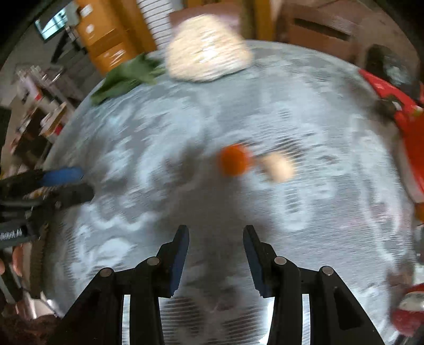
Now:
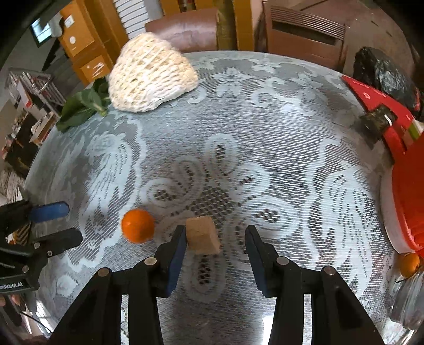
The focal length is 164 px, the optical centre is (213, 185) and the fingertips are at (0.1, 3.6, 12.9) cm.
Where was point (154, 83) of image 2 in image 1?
[218, 57]
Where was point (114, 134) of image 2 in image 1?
[174, 99]
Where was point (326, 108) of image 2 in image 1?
[350, 92]
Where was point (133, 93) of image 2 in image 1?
[196, 63]
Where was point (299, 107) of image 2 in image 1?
[330, 90]
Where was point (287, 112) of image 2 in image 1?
[323, 92]
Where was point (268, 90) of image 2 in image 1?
[306, 75]
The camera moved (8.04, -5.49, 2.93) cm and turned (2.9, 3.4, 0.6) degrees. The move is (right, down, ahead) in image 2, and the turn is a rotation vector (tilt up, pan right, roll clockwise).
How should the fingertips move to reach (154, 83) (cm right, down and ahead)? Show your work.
Same point in image 1: (218, 57)
Lens distortion: too large to triangulate
Estimated depth ≈ 19.9 cm
Right of the camera ≈ -8.8 cm
Down from the camera ≈ -15.1 cm
Offset = (right, down, depth) - fingertips = (-8.8, -15.1, 19.9) - (0.1, 3.6, 12.9) = (-8.9, -18.7, 7.0) cm
Would the fingertips close on that exact spot? no
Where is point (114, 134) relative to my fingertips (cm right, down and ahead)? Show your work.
Same point in image 1: (174, 99)
Lens distortion: too large to triangulate
Estimated depth ≈ 23.4 cm
Right of the camera ≈ -16.8 cm
Down from the camera ≈ -8.6 cm
Offset = (right, down, depth) - fingertips = (-16.8, -8.6, 23.4) - (0.1, 3.6, 12.9) = (-16.9, -12.2, 10.5) cm
Would the fingertips close on that exact spot? no
